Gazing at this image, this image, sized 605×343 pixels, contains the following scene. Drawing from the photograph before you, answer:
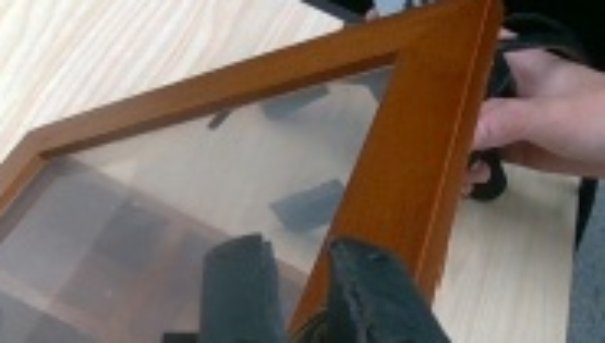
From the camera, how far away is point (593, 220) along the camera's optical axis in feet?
5.512

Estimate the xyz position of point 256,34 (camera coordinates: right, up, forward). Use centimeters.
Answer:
(-3.2, 9.1, 49.0)

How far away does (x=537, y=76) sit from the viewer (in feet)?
1.250

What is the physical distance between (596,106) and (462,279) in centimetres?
11.4

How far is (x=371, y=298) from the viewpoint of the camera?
3.54 inches

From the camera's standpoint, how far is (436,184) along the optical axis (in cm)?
15.8

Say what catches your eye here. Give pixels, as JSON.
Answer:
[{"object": "glass lid", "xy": [420, 125]}]

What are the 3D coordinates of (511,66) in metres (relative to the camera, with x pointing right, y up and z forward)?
(0.106, 0.052, 0.385)

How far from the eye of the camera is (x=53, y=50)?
41.7cm

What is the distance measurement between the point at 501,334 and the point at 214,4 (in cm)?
28.3

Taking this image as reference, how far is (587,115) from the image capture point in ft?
1.196

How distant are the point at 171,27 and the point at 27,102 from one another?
0.385 ft

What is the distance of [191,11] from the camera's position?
1.582ft

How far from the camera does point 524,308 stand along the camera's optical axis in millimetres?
412

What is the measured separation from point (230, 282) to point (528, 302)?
1.166 feet
